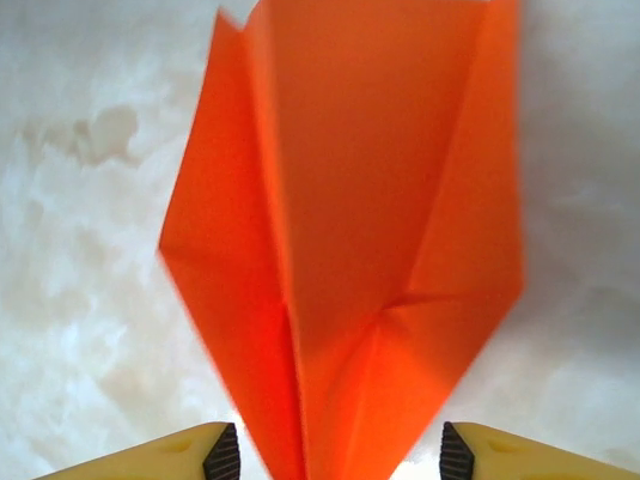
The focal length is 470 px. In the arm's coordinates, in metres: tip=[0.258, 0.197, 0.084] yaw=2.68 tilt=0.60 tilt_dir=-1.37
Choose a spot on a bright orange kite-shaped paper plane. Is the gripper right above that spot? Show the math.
Bright orange kite-shaped paper plane: at (341, 241)
Where the gripper would land: (414, 379)
Offset right in the image ~ -0.018 m
Offset up in the image ~ 0.043 m
Image right, in the arm's axes = (cos(yaw), sin(yaw)) = (cos(2.68), sin(2.68)) = (-0.895, 0.445)
Image up, in the arm's axes = (-sin(yaw), cos(yaw)) = (-0.445, -0.895)
Move = offset right * image right + offset up * image up = -0.018 * (-0.895, 0.445) + 0.043 * (-0.445, -0.895) = (-0.003, -0.046) m
Goal = tip + move = (0.258, 0.197) + (-0.003, -0.046) = (0.255, 0.151) m
Length of the move = sqrt((-0.003)**2 + (-0.046)**2) = 0.046 m
Lined up (within 0.02 m)? 0.046 >= 0.02, so no
